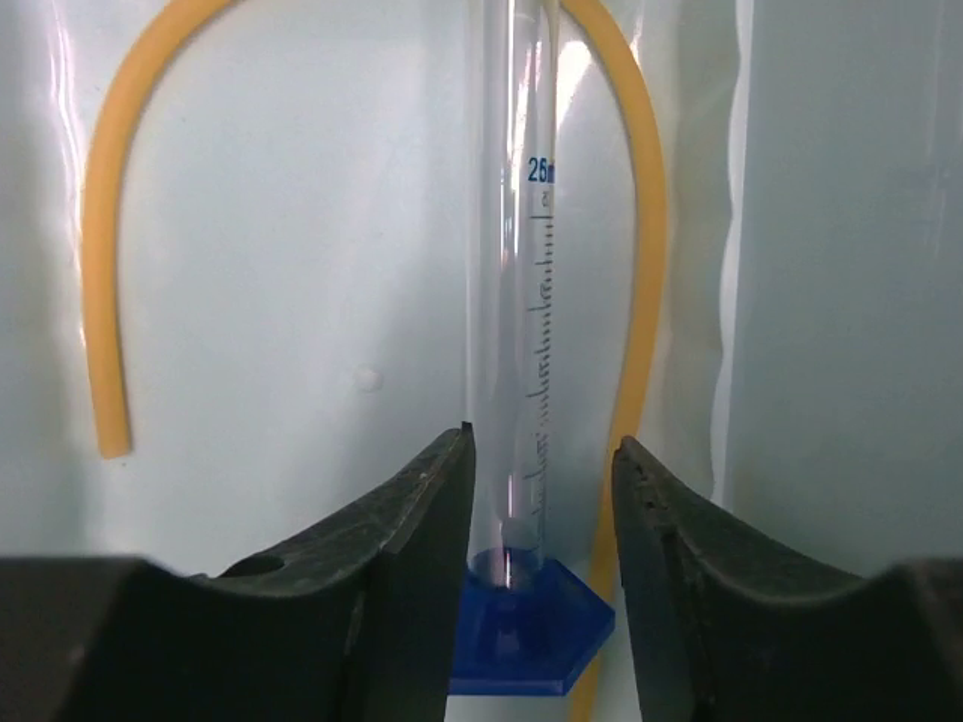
- the tan rubber tube located at [97, 256] from gripper fingertips: 13 cm
